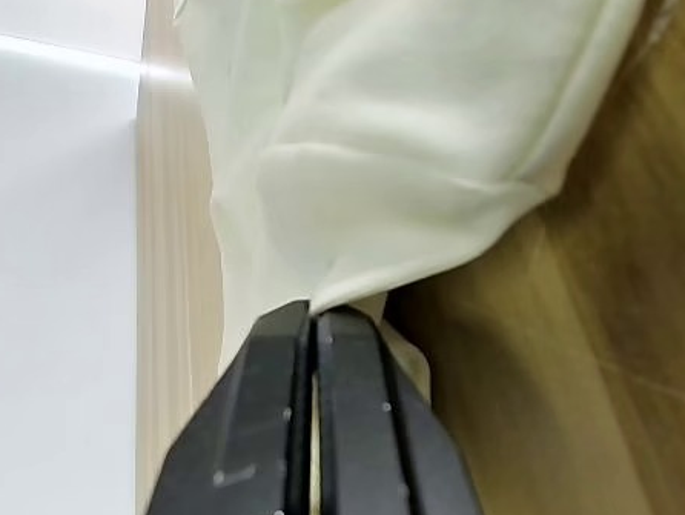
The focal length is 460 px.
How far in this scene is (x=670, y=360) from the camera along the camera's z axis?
0.251 ft

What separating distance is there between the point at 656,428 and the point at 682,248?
0.029m

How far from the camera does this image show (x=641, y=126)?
0.264 ft

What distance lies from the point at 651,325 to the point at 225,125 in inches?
5.69

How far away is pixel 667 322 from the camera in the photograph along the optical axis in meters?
0.076

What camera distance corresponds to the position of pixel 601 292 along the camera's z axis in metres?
0.082

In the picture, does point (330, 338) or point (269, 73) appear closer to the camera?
point (330, 338)

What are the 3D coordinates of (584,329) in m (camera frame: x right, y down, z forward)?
(0.042, 0.012, 0.084)

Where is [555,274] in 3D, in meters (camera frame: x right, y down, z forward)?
(0.038, 0.003, 0.088)

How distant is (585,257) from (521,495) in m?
0.047

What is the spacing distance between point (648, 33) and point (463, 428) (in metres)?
0.080

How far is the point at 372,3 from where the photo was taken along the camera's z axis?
0.099 meters

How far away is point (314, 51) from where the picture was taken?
11.7cm

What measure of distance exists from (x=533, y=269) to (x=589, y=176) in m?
0.019

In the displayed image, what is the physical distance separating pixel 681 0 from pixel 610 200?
0.032m

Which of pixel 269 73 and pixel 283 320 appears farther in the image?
pixel 269 73

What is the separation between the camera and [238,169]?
0.522 feet

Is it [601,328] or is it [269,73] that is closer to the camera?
[601,328]

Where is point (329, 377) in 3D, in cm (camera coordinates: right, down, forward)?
(-0.2, 1.7, 6.6)

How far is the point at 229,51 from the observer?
16.8 cm

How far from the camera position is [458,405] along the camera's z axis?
105mm
